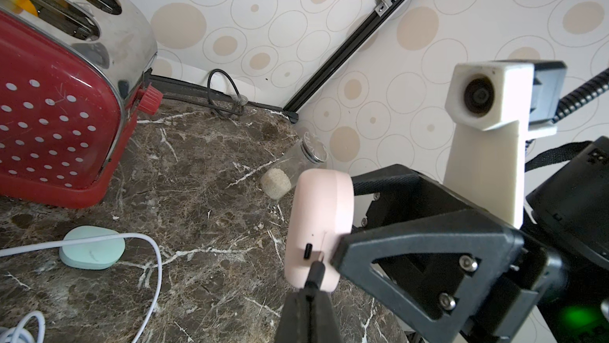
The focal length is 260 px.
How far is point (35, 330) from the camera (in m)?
0.25
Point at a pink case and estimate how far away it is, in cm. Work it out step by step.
Pixel: (323, 199)
Edges: (289, 224), (344, 234)
Size in the image = √((344 − 289)² + (234 − 224)²) = 56 px
Physical size ≈ 2.7 cm
Distance = focal length × physical size ÷ size in the image = 260 × 2.7 ÷ 56 = 12.5 cm
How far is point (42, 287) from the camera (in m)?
0.27
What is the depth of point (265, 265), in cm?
48.0
